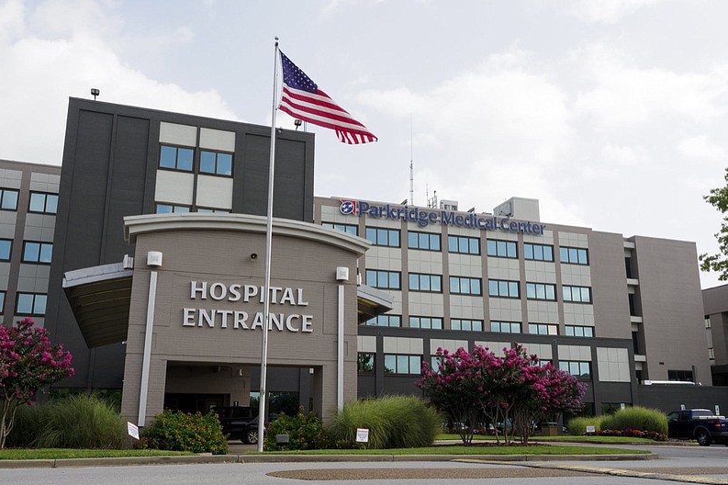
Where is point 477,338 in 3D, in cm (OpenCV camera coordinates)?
(848, 715, 5260)

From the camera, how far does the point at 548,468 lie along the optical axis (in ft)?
56.6

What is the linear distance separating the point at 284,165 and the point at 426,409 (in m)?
24.5

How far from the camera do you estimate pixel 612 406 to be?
54615 mm

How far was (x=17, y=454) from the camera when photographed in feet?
57.1

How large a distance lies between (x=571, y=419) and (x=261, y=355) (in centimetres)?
3289

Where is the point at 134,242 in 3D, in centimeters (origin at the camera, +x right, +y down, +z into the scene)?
(-809, 2, 2485)

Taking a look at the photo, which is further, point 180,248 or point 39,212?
point 39,212

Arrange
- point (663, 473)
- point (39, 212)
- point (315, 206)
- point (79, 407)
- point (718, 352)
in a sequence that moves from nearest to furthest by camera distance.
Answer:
1. point (663, 473)
2. point (79, 407)
3. point (39, 212)
4. point (315, 206)
5. point (718, 352)

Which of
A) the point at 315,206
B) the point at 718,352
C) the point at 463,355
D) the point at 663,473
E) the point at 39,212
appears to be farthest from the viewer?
the point at 718,352

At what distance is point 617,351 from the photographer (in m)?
55.7

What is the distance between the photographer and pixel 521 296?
61.3 metres

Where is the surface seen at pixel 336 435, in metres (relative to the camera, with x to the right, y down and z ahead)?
(-0.89, 6.24, 22.80)

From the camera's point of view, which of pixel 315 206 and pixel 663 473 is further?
pixel 315 206

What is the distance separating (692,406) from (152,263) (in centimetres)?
4847

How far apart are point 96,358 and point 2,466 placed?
2446 centimetres

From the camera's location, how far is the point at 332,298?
25938 mm

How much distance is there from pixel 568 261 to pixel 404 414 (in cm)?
4385

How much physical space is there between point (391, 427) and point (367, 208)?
3547cm

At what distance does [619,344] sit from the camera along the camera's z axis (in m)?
55.9

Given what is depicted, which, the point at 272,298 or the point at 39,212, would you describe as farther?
the point at 39,212

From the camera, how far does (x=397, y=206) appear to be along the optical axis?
2314 inches

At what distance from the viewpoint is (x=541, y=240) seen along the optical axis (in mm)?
63042
